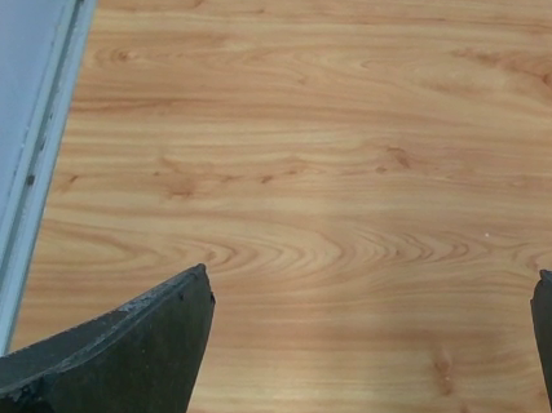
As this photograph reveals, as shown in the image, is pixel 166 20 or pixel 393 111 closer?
pixel 393 111

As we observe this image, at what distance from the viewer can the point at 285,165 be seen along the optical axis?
477 millimetres

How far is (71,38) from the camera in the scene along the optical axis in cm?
60.1

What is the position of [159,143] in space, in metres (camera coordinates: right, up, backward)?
(-0.095, 0.053, -0.499)

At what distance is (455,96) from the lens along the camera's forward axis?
0.48 metres

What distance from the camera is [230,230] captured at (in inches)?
18.18

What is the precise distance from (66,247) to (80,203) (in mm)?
38

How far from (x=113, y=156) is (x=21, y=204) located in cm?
10.6

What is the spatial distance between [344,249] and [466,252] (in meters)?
0.10

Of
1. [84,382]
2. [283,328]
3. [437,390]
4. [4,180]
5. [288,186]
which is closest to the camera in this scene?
[84,382]

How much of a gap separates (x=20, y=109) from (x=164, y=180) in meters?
0.17

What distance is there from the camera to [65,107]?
0.54 m

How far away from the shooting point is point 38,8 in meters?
0.58

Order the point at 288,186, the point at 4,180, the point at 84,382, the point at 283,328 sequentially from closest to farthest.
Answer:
the point at 84,382
the point at 283,328
the point at 288,186
the point at 4,180

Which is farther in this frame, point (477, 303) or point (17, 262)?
point (17, 262)

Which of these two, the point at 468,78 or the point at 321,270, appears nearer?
the point at 321,270

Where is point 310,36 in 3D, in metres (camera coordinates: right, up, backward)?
(0.034, 0.158, -0.523)

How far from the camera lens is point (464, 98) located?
0.48 meters

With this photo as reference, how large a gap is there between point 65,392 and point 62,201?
430 mm

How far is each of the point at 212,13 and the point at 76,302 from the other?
28.4 cm

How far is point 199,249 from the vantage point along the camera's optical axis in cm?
45.9

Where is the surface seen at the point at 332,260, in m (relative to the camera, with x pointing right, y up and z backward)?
(0.046, -0.042, -0.442)

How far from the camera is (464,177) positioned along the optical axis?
0.45m
